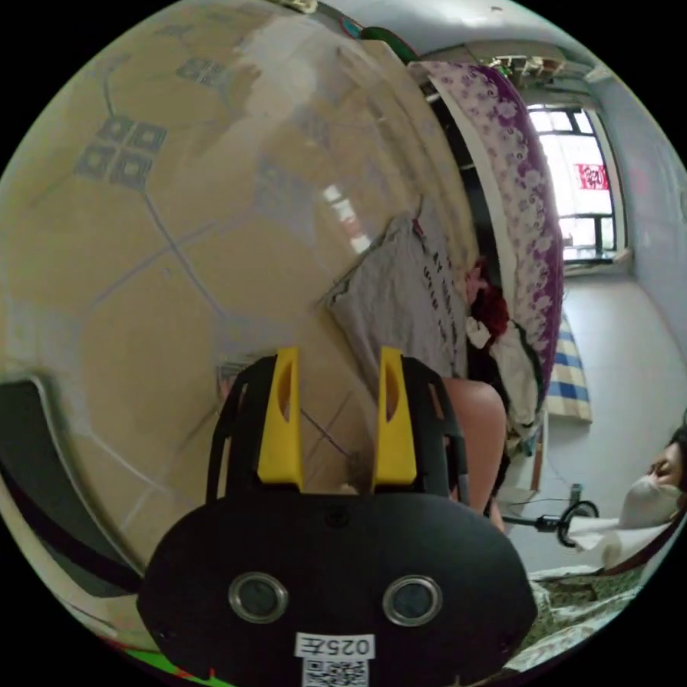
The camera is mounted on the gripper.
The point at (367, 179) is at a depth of 304 mm.
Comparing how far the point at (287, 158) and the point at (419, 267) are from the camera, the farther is the point at (419, 267).
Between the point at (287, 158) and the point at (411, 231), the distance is 306 mm.
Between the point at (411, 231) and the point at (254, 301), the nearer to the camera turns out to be the point at (254, 301).
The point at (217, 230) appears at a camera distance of 129 mm.
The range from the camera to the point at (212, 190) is 122 mm.
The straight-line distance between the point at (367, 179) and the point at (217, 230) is 293 mm.
